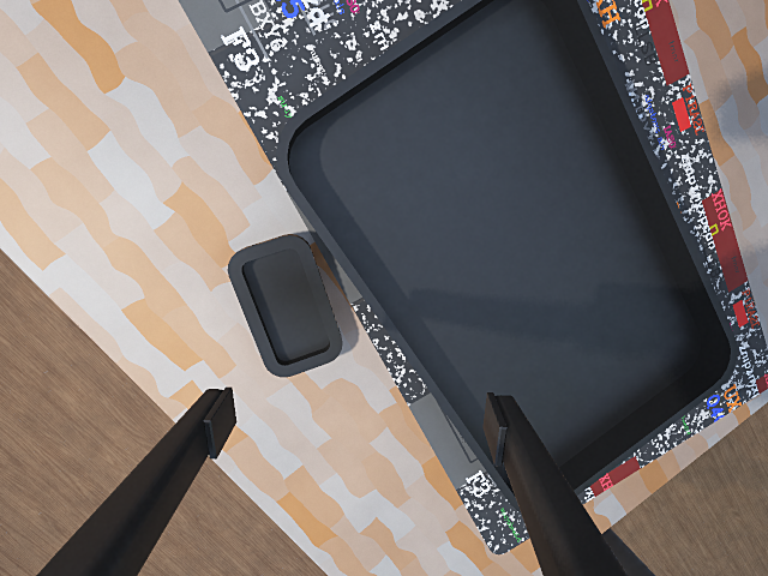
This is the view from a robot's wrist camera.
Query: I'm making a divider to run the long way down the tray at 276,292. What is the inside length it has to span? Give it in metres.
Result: 0.069
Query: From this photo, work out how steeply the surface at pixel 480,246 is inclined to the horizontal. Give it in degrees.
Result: 0
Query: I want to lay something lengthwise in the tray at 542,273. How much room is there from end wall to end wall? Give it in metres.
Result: 0.308
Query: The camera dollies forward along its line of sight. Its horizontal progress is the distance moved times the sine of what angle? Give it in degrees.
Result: 15
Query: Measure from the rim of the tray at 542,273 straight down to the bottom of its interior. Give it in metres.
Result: 0.024
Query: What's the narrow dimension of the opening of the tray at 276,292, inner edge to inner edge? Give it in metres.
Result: 0.035
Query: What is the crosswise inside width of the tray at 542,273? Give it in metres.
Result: 0.193
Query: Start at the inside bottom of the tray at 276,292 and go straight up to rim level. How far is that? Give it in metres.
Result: 0.008
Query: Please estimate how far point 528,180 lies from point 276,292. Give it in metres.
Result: 0.181
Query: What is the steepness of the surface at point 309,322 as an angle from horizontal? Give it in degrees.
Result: 0
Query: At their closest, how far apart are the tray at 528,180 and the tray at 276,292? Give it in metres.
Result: 0.009
